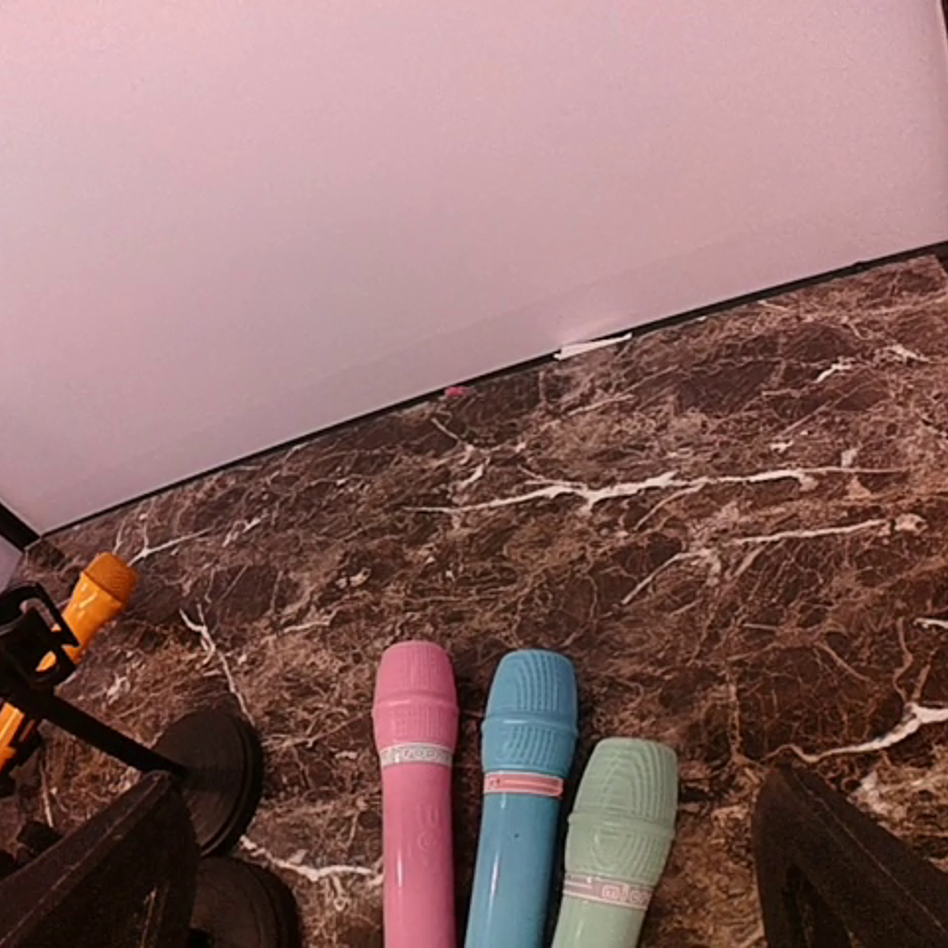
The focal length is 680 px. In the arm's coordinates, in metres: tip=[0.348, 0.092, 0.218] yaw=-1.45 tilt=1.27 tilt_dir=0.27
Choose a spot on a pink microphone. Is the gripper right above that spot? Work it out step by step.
Pink microphone: at (415, 696)
Going straight down, the gripper lands at: (695, 927)
Offset right in the picture ≈ -0.116 m
Offset up in the picture ≈ 0.124 m
Picture right, in the arm's axes = (cos(yaw), sin(yaw)) = (cos(-1.45), sin(-1.45)) = (0.121, -0.993)
Picture up, in the arm's axes = (-sin(yaw), cos(yaw)) = (0.993, 0.121)
Move = offset right × picture right + offset up × picture up = -0.116 × (0.121, -0.993) + 0.124 × (0.993, 0.121) = (0.109, 0.130) m
New position = tip + move = (0.348, 0.092) + (0.109, 0.130) = (0.457, 0.222) m
Length of the move = √(0.109² + 0.130²) = 0.170 m
Lined up (within 0.02 m)? 0.170 ≥ 0.02, so no
